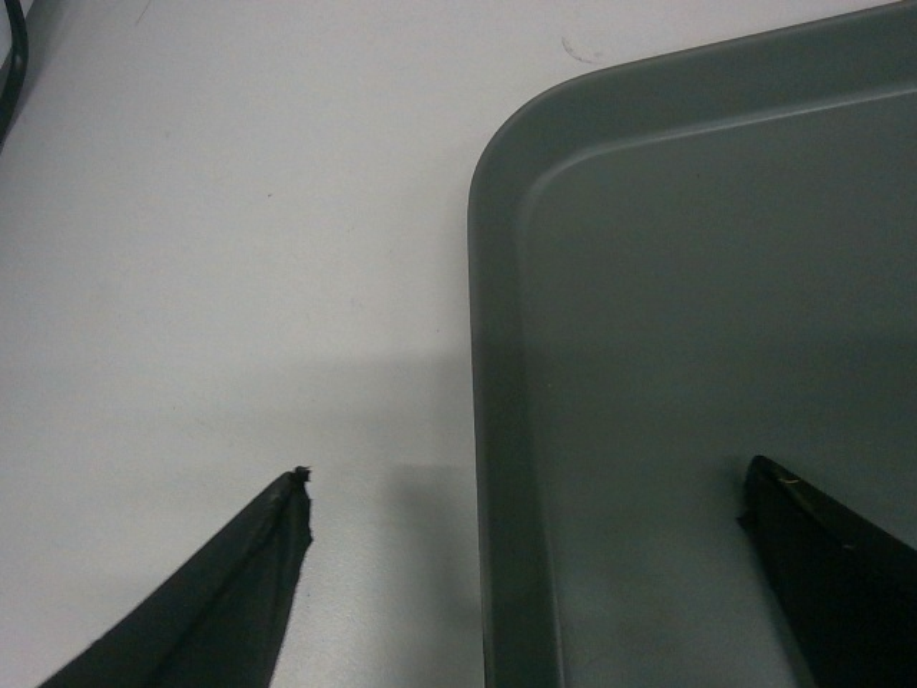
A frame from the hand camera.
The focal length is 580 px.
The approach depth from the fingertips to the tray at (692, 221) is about 5.1 cm.
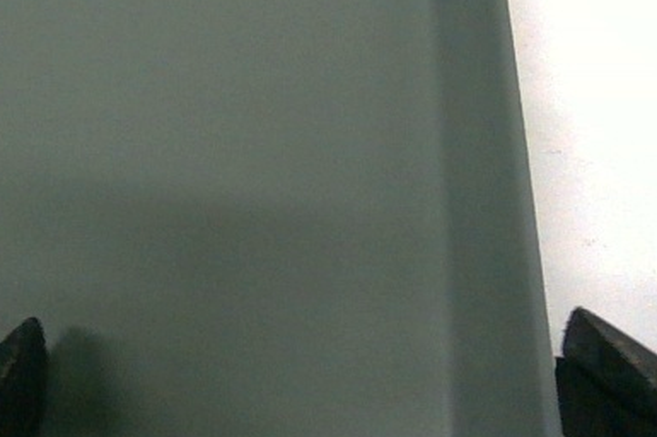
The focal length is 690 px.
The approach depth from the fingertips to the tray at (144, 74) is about 4.2 cm.
